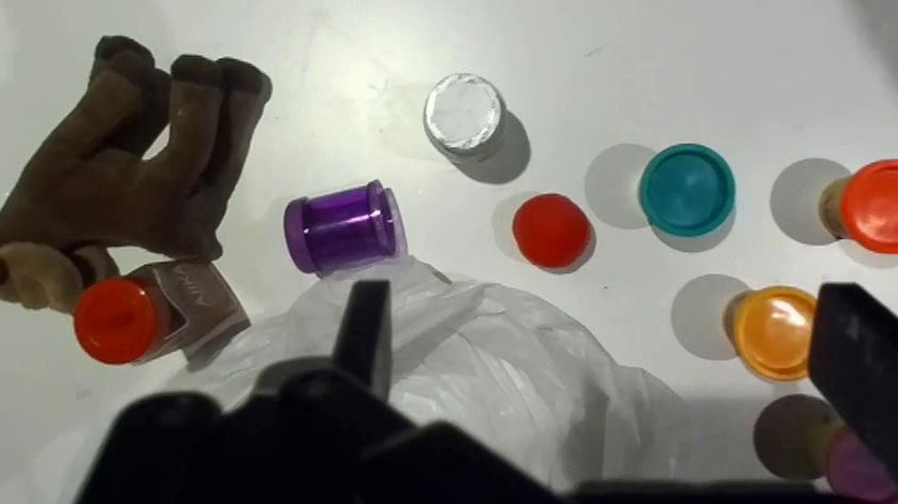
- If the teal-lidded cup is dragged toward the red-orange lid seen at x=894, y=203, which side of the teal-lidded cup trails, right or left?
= left
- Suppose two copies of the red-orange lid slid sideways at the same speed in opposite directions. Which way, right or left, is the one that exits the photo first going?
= right
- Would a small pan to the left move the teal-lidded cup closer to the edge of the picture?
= yes
